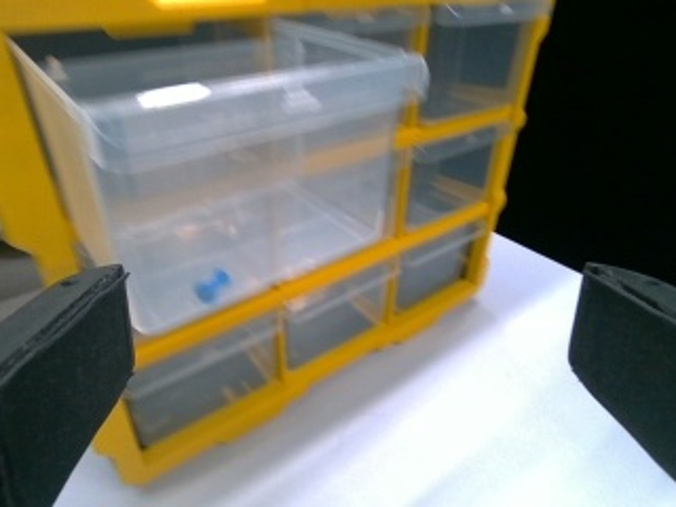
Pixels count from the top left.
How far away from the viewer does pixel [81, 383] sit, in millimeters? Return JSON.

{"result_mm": 72}

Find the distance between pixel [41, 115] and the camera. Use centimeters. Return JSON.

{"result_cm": 17.0}

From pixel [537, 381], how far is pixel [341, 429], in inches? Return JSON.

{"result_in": 7.3}

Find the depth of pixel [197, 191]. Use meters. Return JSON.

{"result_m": 0.144}

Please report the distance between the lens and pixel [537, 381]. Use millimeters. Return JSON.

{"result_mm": 425}

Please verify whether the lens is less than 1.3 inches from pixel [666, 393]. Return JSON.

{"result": false}

